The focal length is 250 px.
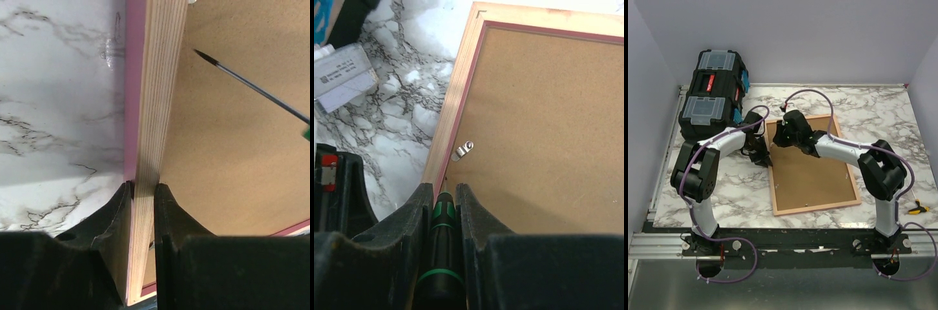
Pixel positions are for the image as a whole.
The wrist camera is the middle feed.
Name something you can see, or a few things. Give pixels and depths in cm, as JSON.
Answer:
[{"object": "screwdriver", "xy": [440, 223], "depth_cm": 10.9}, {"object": "clip", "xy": [464, 150], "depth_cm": 21.8}]

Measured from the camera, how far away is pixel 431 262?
0.279 feet

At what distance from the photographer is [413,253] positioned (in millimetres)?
68

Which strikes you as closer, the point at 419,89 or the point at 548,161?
the point at 548,161

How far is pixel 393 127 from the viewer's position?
25.1 centimetres

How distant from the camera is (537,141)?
20.5 cm

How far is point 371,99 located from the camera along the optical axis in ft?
0.85

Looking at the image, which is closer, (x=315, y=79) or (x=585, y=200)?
(x=315, y=79)

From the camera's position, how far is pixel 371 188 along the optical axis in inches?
10.01

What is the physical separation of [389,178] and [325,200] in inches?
4.77

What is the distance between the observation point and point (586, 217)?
7.48 inches

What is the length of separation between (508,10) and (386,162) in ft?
0.58

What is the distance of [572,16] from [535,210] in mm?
155

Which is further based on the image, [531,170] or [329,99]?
[531,170]

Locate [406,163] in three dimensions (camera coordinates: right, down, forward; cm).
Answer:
(-6.1, 0.8, 24.4)

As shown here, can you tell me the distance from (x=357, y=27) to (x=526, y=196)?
24.0cm

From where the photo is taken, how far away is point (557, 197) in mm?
196

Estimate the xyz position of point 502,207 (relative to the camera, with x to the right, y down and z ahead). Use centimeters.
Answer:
(2.7, 4.2, 20.7)
